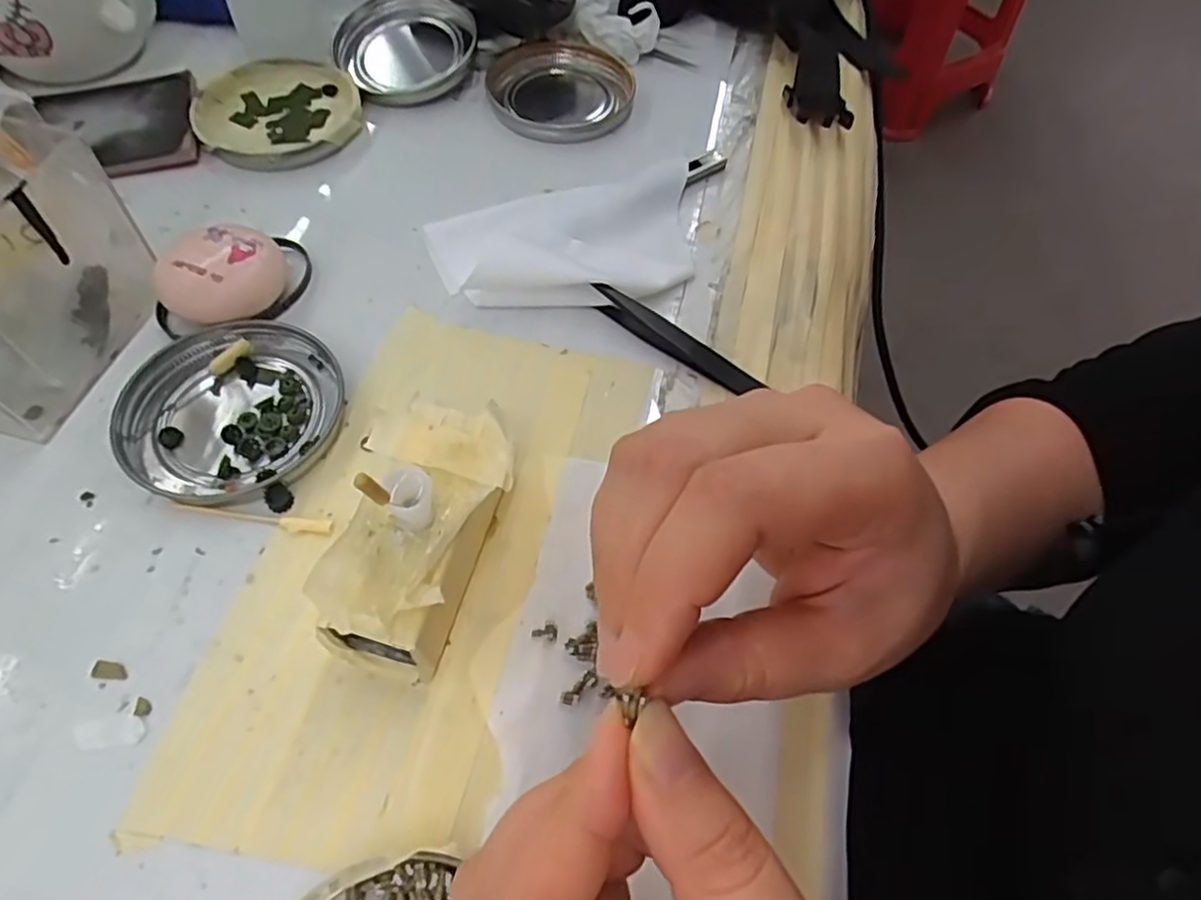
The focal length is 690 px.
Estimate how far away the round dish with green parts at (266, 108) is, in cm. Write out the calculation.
Endpoints: (189, 115), (363, 115)
Actual span ~ 8.9 cm
Span in pixels = 363 - 189 = 174 px
Depth = focal length * actual span / span in pixels = 690 * 8.9 / 174 = 35.3 cm
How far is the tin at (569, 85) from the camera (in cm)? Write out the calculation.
Endpoints: (485, 89), (636, 89)
Actual span ~ 8.3 cm
Span in pixels = 636 - 485 = 151 px
Depth = focal length * actual span / span in pixels = 690 * 8.3 / 151 = 37.9 cm
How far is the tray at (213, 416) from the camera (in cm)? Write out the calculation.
Endpoints: (110, 414), (344, 413)
Actual span ~ 8.9 cm
Span in pixels = sqrt((344 - 110)**2 + (414 - 413)**2) = 234 px
Depth = focal length * actual span / span in pixels = 690 * 8.9 / 234 = 26.2 cm
